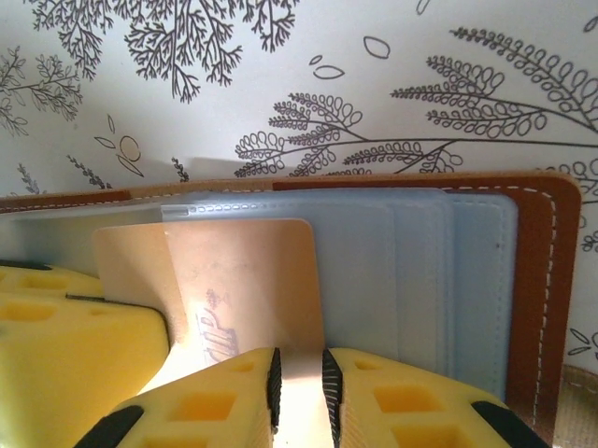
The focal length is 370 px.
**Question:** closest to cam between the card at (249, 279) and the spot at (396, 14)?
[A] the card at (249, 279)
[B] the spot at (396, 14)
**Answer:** B

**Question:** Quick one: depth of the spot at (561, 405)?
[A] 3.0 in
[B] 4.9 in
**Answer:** A

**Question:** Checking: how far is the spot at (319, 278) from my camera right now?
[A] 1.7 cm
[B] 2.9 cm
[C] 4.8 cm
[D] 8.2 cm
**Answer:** D

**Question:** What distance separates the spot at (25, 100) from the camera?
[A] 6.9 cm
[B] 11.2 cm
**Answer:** B

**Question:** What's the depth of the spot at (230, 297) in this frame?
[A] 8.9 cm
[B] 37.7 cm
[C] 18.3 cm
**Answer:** A

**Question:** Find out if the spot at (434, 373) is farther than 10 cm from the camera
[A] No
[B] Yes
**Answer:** A

